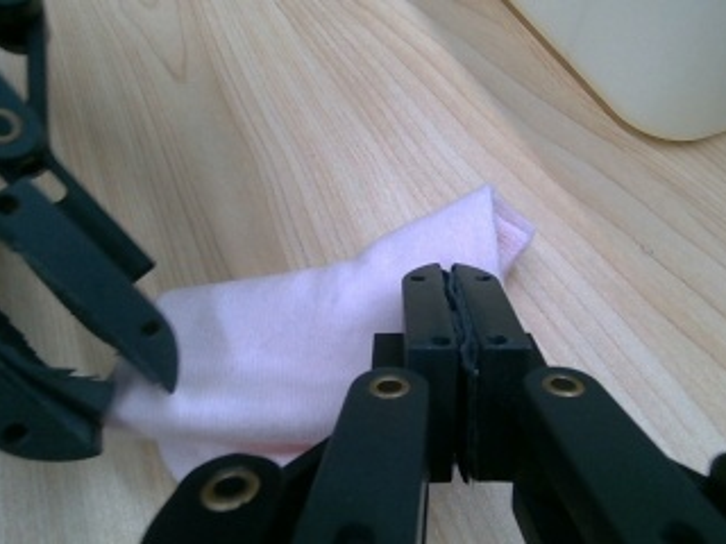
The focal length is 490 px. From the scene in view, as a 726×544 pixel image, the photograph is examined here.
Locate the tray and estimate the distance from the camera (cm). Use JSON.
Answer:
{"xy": [706, 57], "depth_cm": 14.0}

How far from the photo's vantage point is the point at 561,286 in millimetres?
142

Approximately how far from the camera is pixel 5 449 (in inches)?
3.14

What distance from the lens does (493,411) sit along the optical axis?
2.53 inches

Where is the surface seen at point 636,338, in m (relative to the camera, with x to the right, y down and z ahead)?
(0.077, 0.019, 0.133)

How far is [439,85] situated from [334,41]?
0.155 ft

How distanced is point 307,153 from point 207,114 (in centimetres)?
3.9

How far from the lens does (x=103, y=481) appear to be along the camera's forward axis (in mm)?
113

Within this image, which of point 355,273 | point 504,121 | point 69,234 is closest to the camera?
point 69,234

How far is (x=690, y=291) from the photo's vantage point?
14.1 cm

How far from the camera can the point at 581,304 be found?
13.8 centimetres

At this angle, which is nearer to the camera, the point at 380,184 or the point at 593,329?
the point at 593,329

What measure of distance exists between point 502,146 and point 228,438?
13.2 cm

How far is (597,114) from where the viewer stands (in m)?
0.182

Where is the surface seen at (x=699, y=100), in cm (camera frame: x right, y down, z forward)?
(11.1, -5.7, 15.3)

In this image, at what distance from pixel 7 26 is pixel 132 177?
0.081 m

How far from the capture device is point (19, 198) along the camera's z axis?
0.259 feet

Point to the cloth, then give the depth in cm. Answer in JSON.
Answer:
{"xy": [298, 341], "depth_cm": 9.7}

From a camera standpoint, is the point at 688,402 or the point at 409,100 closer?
the point at 688,402
